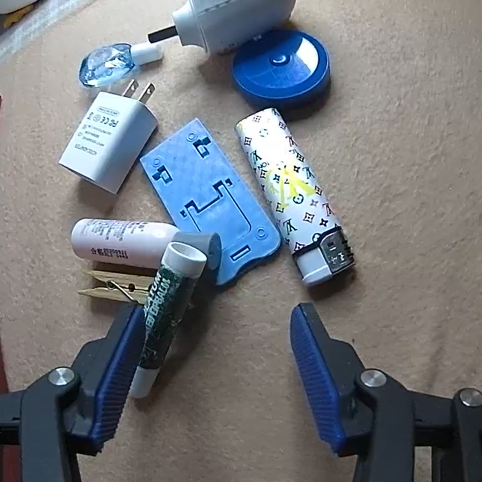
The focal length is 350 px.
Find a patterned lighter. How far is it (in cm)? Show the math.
Pixel: (296, 196)
Endpoints: (269, 207), (319, 183)
Span in the image = √((319 − 269)² + (207 − 183)²) = 55 px
Physical span ≈ 2.3 cm
Distance = focal length × physical span ÷ span in the image = 350 × 2.3 ÷ 55 = 14.6 cm
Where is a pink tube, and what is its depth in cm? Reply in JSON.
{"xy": [118, 244], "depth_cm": 14.7}
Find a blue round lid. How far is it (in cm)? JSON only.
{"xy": [280, 67], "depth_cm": 15.9}
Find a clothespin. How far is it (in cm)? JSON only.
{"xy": [114, 286], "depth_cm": 15.3}
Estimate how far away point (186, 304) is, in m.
0.129
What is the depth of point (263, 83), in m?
0.159
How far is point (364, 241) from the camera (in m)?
0.137
